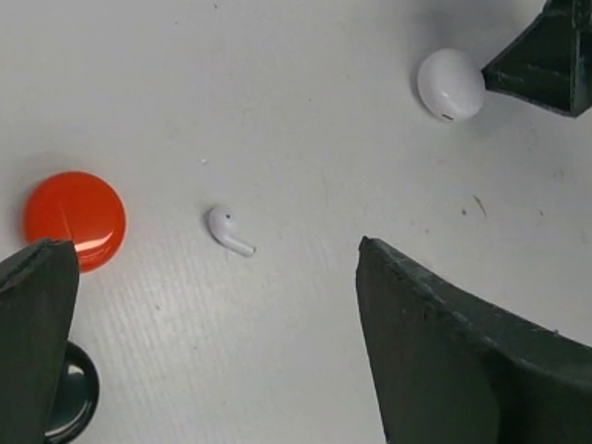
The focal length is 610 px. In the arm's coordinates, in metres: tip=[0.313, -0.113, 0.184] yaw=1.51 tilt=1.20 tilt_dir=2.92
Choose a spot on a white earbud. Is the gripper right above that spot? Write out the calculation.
White earbud: at (219, 218)
Where the gripper would land: (84, 306)
Gap right in the image: about 0.067 m
Gap up in the image: about 0.048 m
Image right, in the arm's axes = (cos(yaw), sin(yaw)) = (cos(1.51), sin(1.51)) = (0.061, 0.998)
Image up, in the arm's axes = (-sin(yaw), cos(yaw)) = (-0.998, 0.061)
Move = gap right * image right + gap up * image up = 0.067 * (0.061, 0.998) + 0.048 * (-0.998, 0.061) = (-0.044, 0.070) m
New position = tip + move = (0.313, -0.113) + (-0.044, 0.070) = (0.269, -0.043) m
Distance to move = sqrt((-0.044)^2 + 0.070^2) = 0.083 m
Lined up (within 0.02 m)? 0.083 >= 0.02, so no
